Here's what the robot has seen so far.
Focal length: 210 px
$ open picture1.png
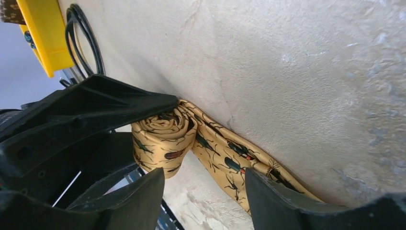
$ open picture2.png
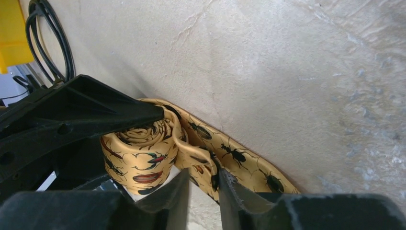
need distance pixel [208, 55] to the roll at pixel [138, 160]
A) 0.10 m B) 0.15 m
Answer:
A
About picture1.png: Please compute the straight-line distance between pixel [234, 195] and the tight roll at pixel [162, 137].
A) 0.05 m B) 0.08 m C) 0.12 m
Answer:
B
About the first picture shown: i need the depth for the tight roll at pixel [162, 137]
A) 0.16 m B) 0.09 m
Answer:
A
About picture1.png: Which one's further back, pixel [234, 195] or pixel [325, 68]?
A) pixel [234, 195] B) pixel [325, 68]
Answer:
A
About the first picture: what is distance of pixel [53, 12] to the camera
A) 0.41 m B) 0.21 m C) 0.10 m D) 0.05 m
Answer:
A
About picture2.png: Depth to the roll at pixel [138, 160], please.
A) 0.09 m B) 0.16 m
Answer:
B
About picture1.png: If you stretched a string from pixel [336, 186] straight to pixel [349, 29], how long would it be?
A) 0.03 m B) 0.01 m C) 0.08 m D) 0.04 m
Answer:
C
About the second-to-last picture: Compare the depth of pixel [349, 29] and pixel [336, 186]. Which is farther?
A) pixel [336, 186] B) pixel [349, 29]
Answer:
A
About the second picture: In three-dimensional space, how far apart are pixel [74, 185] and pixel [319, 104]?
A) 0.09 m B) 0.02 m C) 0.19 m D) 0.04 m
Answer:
C
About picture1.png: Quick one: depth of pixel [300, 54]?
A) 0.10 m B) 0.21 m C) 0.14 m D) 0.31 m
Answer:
A
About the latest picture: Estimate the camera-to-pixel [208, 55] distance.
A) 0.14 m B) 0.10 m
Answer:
A
